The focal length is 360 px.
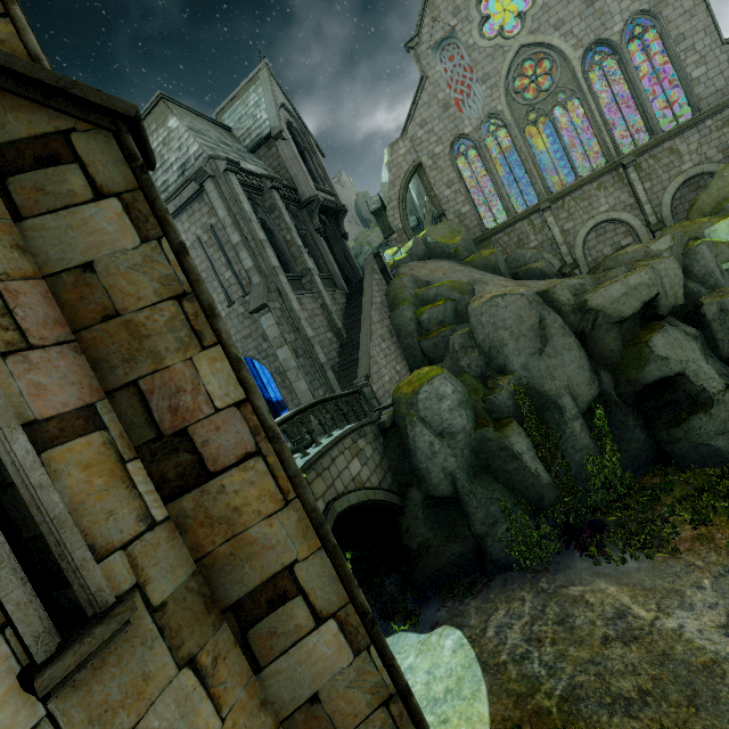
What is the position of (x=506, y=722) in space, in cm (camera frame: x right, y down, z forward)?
(296, 747, 761)

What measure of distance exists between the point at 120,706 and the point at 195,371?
1.99 m

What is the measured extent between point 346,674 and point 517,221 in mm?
27857

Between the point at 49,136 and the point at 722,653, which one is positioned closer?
the point at 49,136

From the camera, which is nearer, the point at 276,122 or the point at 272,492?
the point at 272,492

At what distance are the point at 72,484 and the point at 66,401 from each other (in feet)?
1.75

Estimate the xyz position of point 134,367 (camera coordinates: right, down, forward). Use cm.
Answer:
(-167, 2, 265)

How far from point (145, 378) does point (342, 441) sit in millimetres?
8287

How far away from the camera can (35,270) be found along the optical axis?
2.51 metres

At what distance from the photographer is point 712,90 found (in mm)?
20656

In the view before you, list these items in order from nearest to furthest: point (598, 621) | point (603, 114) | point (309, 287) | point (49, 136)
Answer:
point (49, 136) < point (598, 621) < point (309, 287) < point (603, 114)

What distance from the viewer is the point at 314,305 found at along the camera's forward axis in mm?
18484

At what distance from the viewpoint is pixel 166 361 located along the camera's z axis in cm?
272

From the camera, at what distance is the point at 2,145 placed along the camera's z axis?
254 centimetres

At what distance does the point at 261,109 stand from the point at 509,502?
24.9m

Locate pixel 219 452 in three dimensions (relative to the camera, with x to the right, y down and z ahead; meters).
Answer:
(-1.11, 0.67, 2.78)

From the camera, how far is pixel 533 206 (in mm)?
24672

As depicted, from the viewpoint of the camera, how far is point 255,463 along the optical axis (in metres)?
2.85

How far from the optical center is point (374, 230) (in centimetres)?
5150

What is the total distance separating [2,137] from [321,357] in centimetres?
1378

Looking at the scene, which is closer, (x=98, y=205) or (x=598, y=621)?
(x=98, y=205)

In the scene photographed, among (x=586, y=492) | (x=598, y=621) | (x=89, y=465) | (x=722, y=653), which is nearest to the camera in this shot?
(x=89, y=465)

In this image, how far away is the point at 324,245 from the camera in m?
22.1
